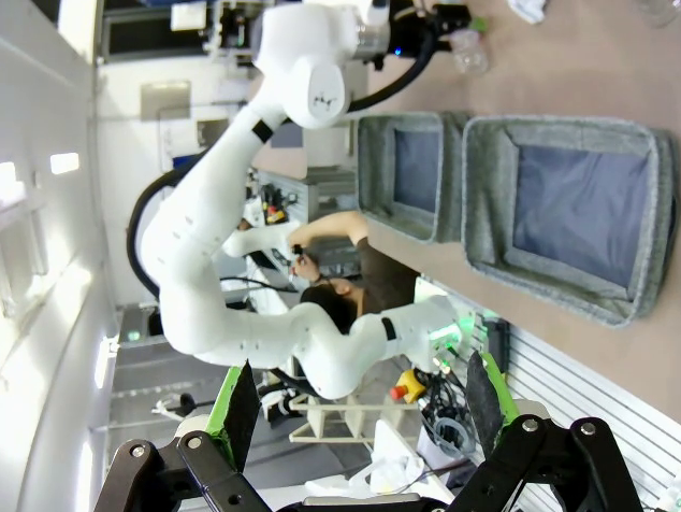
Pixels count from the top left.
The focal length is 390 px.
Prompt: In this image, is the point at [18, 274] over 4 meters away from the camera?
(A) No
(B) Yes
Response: A

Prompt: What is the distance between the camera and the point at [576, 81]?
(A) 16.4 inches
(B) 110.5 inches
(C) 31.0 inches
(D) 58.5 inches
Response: A

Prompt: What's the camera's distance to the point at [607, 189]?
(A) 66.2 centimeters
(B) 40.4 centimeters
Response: B

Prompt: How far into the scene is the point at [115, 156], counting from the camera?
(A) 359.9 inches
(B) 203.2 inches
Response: B

